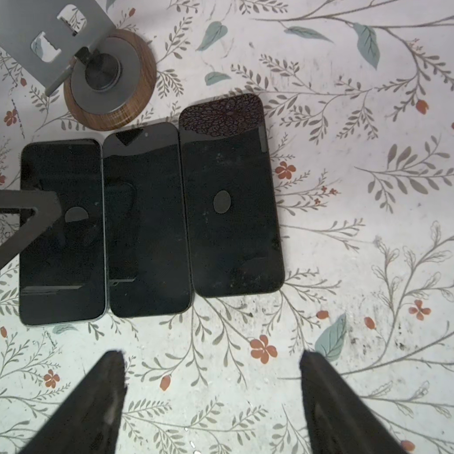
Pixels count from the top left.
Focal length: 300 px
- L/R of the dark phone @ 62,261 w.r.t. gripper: Left
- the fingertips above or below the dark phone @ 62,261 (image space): Below
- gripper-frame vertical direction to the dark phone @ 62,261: Down
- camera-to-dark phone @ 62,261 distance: 25.4 cm
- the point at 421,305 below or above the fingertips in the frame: Above
